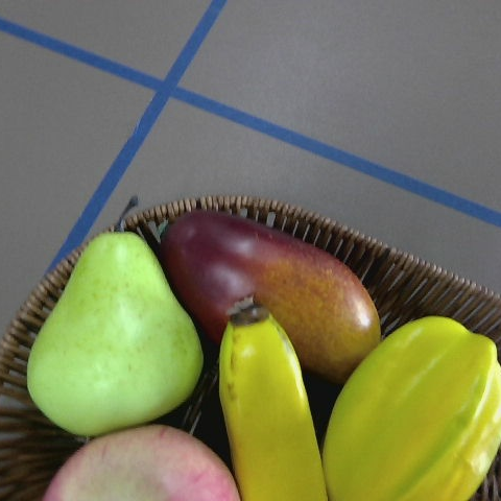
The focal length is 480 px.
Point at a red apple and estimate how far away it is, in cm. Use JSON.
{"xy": [151, 461], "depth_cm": 17.3}
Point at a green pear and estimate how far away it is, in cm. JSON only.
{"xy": [114, 362], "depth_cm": 18.6}
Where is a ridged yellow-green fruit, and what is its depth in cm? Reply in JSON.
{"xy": [415, 430], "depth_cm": 17.6}
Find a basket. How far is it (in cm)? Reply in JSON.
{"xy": [19, 448], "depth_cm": 21.6}
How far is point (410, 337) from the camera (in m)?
0.196
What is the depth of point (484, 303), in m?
0.239
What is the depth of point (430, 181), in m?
0.305
